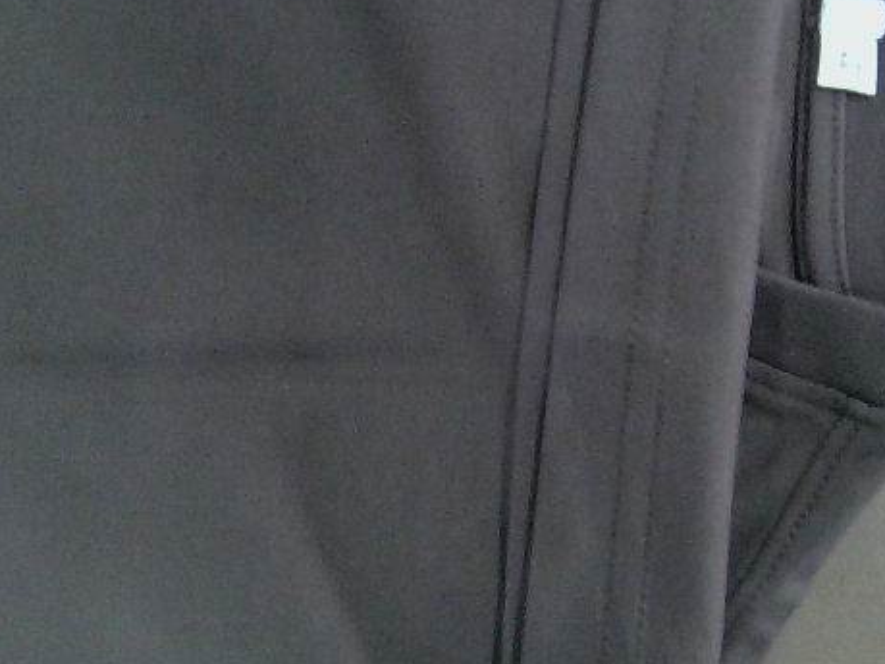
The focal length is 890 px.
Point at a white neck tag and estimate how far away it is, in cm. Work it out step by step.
Pixel: (851, 43)
Edge pixels: (818, 37), (879, 47)
Apparent size = √((879 - 818)² + (47 - 37)²) = 62 px
Actual size ≈ 1.2 cm
Distance from the camera = focal length × actual size / apparent size = 890 × 1.2 / 62 = 17.2 cm
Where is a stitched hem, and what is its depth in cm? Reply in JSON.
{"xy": [562, 359], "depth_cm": 16.9}
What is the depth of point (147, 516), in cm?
16.9
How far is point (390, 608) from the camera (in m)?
0.168
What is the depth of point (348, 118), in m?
0.174
